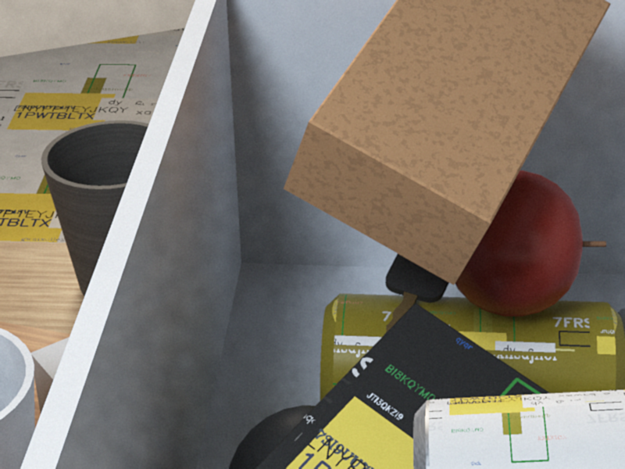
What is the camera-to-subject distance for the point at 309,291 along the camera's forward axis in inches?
28.22

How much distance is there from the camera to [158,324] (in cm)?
50.8

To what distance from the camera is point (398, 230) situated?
1.697ft

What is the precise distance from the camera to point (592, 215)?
0.706m

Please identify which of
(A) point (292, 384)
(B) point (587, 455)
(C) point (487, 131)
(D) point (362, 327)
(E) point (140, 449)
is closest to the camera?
(B) point (587, 455)

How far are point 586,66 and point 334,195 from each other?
0.650 ft

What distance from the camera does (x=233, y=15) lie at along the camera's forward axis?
660 millimetres

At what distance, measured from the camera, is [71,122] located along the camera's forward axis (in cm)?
272.4

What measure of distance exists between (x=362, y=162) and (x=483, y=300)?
101 millimetres

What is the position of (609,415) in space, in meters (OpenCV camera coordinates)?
(0.087, 0.053, 0.400)

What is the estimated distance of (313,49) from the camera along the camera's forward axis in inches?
26.24

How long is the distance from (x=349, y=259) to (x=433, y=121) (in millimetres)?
228

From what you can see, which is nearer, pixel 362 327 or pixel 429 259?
pixel 429 259

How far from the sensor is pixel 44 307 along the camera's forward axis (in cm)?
71.7

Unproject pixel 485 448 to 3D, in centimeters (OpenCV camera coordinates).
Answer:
(5.0, 6.2, 39.7)

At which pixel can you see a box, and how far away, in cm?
(440, 120), 51.4 cm

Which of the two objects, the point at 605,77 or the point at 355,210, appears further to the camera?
the point at 605,77
